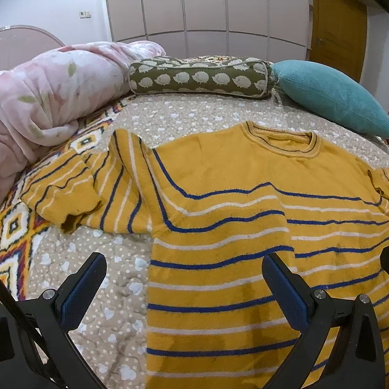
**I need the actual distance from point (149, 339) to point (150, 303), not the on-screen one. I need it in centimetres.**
3.4

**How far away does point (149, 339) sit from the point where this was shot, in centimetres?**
11.4

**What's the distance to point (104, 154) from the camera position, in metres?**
0.289

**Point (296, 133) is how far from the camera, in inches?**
12.2

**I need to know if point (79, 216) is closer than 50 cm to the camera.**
Yep.

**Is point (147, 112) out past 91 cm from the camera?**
Nope.

